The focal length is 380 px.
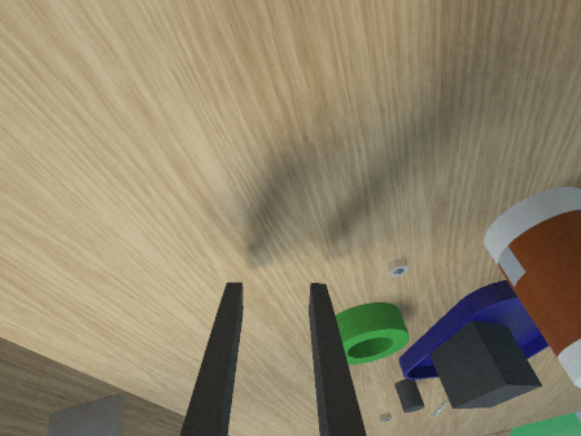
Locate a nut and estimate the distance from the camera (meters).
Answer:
(397, 267), 0.213 meters

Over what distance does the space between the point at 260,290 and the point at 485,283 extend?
15.6 cm

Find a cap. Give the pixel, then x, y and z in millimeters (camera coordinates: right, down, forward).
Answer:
(409, 395), at (120, 178, 386)

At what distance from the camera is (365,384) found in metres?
0.385

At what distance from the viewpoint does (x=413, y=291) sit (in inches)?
9.80

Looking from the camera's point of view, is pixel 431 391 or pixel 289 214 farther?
pixel 431 391

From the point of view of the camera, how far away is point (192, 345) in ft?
0.824

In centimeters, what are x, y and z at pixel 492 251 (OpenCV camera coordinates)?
(11.1, 1.8, 21.0)

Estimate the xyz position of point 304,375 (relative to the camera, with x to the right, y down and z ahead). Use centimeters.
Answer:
(1.2, 13.7, 33.3)

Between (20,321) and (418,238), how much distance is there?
0.692ft

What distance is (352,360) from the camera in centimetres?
27.0

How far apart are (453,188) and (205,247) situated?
118mm

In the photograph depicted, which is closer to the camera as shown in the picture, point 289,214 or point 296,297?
point 289,214

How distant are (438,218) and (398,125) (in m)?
0.070

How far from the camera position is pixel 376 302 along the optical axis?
0.251 metres

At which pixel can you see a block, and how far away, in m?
[483, 366], 0.282 m

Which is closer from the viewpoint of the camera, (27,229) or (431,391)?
(27,229)

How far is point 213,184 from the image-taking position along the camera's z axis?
0.150 m

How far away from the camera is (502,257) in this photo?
20.0 cm

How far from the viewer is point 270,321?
24.5 centimetres
